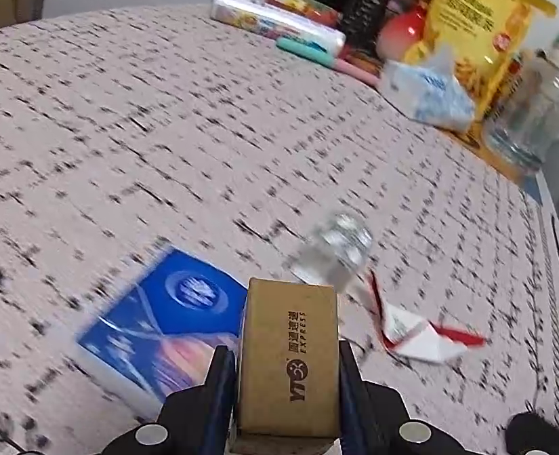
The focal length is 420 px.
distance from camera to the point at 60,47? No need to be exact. 35 cm
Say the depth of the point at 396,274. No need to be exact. 27 cm
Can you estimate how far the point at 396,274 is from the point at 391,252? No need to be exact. 2 cm
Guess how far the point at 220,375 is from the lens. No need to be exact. 10 cm
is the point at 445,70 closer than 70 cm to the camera yes
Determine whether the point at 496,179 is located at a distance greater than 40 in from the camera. no
